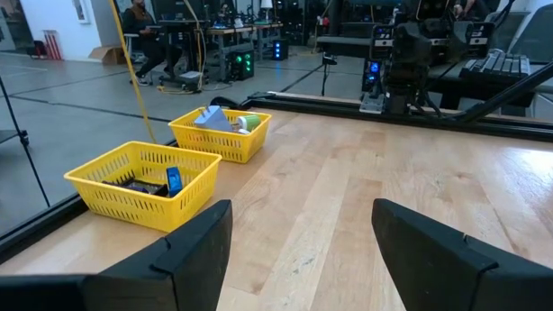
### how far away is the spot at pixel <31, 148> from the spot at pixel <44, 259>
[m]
2.95m

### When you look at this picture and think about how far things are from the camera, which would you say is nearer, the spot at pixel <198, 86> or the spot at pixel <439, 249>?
the spot at pixel <439, 249>

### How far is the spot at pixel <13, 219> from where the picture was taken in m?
1.66m

